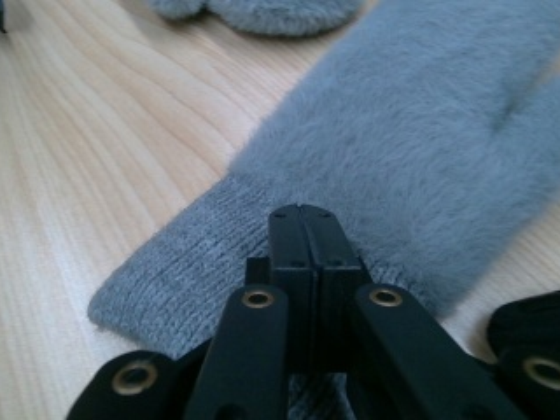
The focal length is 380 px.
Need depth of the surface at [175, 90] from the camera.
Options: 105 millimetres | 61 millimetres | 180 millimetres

180 millimetres

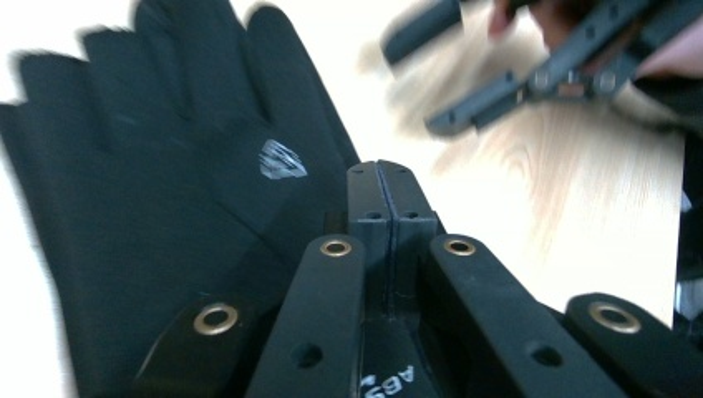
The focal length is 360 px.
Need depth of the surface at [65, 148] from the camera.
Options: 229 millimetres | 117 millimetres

117 millimetres

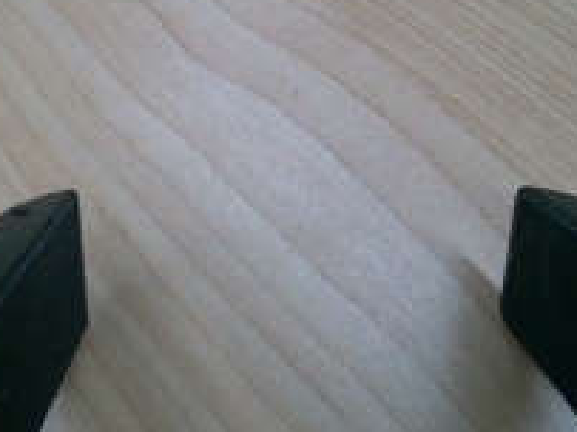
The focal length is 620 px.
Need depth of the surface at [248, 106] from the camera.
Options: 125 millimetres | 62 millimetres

125 millimetres

